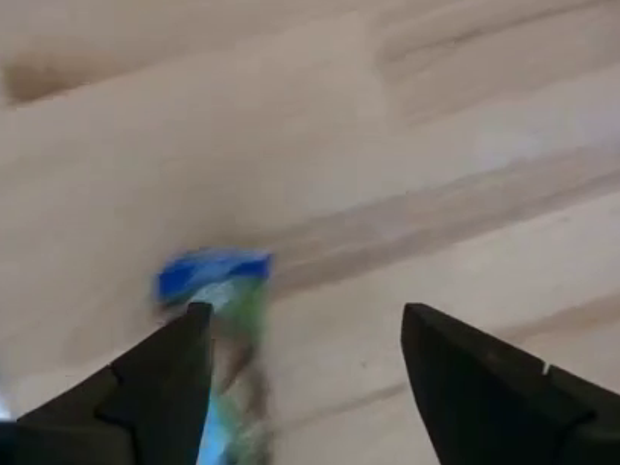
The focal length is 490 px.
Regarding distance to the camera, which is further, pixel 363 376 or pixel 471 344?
pixel 363 376

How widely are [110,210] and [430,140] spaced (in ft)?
0.400

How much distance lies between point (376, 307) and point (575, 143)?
0.101 metres

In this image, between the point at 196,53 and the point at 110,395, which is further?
the point at 196,53

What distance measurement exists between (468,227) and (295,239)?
0.067m

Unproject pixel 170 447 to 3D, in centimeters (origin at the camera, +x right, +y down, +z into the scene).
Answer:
(-2.0, 3.1, 6.9)

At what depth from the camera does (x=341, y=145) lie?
0.608 ft

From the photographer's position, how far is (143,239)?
0.565ft

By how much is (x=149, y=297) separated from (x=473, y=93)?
14.4 centimetres

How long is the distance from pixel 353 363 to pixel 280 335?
3.0cm

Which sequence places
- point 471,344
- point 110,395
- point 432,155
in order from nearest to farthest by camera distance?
1. point 110,395
2. point 471,344
3. point 432,155

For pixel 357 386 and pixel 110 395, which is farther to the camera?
pixel 357 386

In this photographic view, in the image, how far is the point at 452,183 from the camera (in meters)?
0.193

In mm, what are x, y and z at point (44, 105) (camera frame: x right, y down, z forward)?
(-95, -45, 166)

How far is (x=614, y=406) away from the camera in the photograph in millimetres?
65

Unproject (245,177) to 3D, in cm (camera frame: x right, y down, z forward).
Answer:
(-2.4, -2.0, 17.9)

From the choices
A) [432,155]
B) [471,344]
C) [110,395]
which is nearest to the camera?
[110,395]

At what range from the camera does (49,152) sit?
0.166 m

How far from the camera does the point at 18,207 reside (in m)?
0.164

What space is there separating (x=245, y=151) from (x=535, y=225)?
11.5 cm

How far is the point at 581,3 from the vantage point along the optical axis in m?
0.203

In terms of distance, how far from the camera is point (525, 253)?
0.650ft

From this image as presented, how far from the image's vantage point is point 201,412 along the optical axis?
87 millimetres
